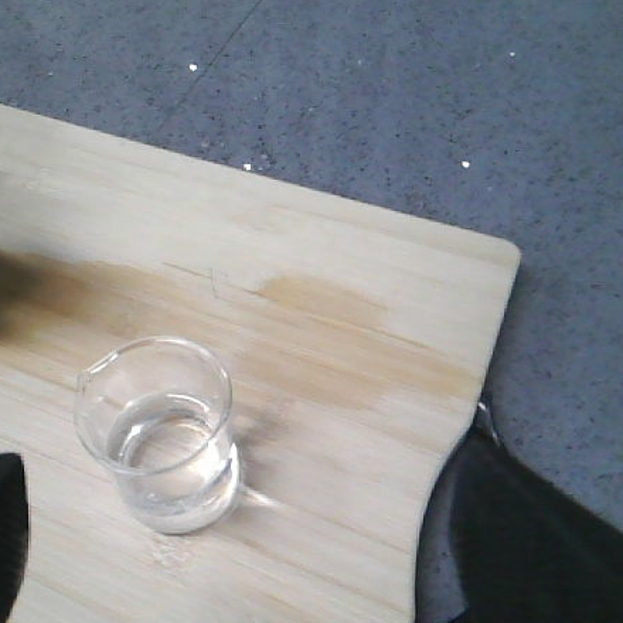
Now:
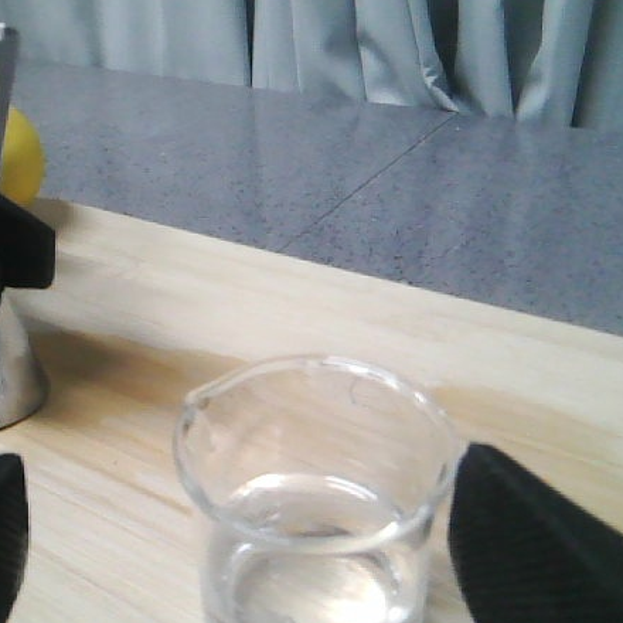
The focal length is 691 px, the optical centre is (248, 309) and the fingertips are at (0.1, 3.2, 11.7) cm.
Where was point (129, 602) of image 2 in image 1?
[71, 466]
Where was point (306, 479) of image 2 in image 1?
[155, 397]
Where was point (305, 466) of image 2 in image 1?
[153, 390]
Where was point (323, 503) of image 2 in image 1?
[167, 405]
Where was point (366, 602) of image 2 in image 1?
[206, 458]
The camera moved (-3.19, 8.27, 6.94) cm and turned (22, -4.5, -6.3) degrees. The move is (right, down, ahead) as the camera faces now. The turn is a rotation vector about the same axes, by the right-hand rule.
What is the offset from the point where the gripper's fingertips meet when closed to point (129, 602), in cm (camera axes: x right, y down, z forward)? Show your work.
Match in image 1: (71, 466)
Lens distortion: small
Without the rotation = (71, 466) rotated by (-22, 4.5, 6.3) degrees = (68, 759)
Disparity in y = 759 - 602 = 157 px
Pixels from centre = 759 - 309 = 450 px
Depth = (focal length · move down - pixels from centre · move ahead) / disparity = (691 · 8.27 - 450 · 6.94) / 157 = (5714.57 - 3123) / 157 = 2591.57 / 157 = 16.5 cm
Right of the camera = (x - centre x) · depth / focal length = (129 - 248) · 16.5 / 691 = -2.8 cm
Down from the camera = (y - centre y) · depth / focal length = (602 - 309) · 16.5 / 691 = 7.0 cm
From the fingertips = (right, down, depth) - fingertips = (-2.8, 7.0, 16.5) - (0.1, 3.2, 11.7) = (-2.9, 3.8, 4.8) cm
Between the fingers? no
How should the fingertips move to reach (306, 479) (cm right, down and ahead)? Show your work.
Match in image 1: (155, 397)
Lens distortion: small
Without the rotation = (155, 397) rotated by (-22, 4.5, 6.3) degrees = (176, 684)
Disparity in y = 684 - 479 = 205 px
Pixels from centre = 684 - 309 = 375 px
Depth = (focal length · move down - pixels from centre · move ahead) / disparity = (691 · 8.27 - 375 · 6.94) / 205 = (5714.57 - 2602.5) / 205 = 3112.07 / 205 = 15.2 cm
Right of the camera = (x - centre x) · depth / focal length = (306 - 248) · 15.2 / 691 = 1.3 cm
Down from the camera = (y - centre y) · depth / focal length = (479 - 309) · 15.2 / 691 = 3.7 cm
From the fingertips = (right, down, depth) - fingertips = (1.3, 3.7, 15.2) - (0.1, 3.2, 11.7) = (1.2, 0.5, 3.5) cm
Between the fingers? no
